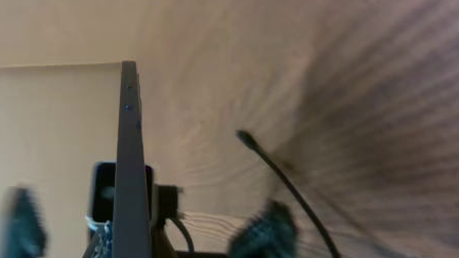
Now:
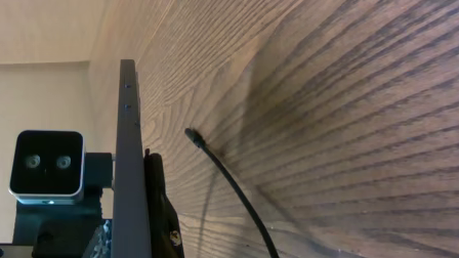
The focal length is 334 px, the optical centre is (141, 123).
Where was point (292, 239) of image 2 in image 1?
[354, 242]
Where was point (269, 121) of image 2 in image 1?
[331, 124]
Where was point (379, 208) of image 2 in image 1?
[457, 214]
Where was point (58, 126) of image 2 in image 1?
[99, 126]
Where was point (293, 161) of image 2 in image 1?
[357, 164]
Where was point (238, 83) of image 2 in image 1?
[296, 86]
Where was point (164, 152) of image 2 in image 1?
[211, 153]
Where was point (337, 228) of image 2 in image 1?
[407, 233]
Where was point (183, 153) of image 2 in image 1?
[233, 154]
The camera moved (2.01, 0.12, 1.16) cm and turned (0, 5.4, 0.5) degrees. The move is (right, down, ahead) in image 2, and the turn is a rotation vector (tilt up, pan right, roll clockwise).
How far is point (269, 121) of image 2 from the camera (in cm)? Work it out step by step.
In image 1: (331, 124)
Lens distortion: small
With the camera's turn undone = (331, 124) rotated by (0, -5.4, -0.5) degrees = (291, 123)
Shift in x = 291 − 269 = 22 px
Pixels from centre = 291 − 141 = 150 px
Depth = (focal length × move right − pixels from centre × move ahead) ÷ shift = (334 × 2.01 − 150 × 1.16) ÷ 22 = (671.34 − 174) ÷ 22 = 497.34 ÷ 22 = 22.6 cm
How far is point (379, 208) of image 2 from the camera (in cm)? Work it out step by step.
In image 1: (457, 214)
Lens distortion: small
With the camera's turn undone = (457, 214) rotated by (0, -5.4, -0.5) degrees = (403, 204)
Shift in x = 403 − 379 = 24 px
Pixels from centre = 403 − 141 = 262 px
Depth = (focal length × move right − pixels from centre × move ahead) ÷ shift = (334 × 2.01 − 262 × 1.16) ÷ 24 = (671.34 − 303.92) ÷ 24 = 367.42 ÷ 24 = 15.3 cm
